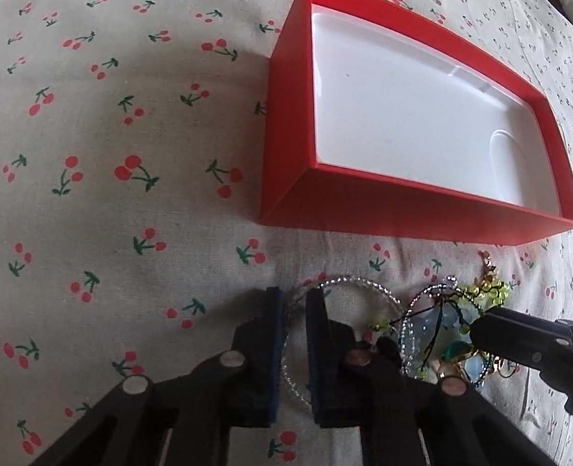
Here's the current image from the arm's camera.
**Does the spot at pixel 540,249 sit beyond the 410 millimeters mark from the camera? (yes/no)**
no

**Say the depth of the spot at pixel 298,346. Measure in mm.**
118 millimeters

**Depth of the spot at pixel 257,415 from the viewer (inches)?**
2.6 inches

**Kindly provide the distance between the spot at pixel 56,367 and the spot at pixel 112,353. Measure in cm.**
2.6 centimeters

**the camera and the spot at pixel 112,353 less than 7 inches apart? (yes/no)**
yes

